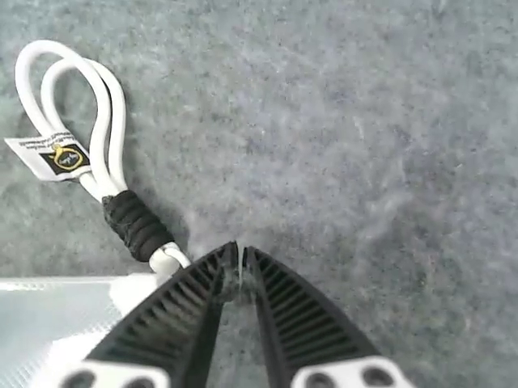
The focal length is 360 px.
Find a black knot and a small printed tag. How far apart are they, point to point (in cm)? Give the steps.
Black knot: pixel (136, 225), depth ≈ 15.0 cm
Small printed tag: pixel (51, 153), depth ≈ 16.7 cm
Gap across the image ≈ 5.5 cm
Depth gap = 16.7 - 15.0 = 1.7 cm
Distance = √(gap across the image² + depth gap²) = √(5.5² + 1.7²) = 5.8 cm
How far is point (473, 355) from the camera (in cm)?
14.5
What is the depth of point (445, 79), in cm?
19.0
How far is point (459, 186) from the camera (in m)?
0.17
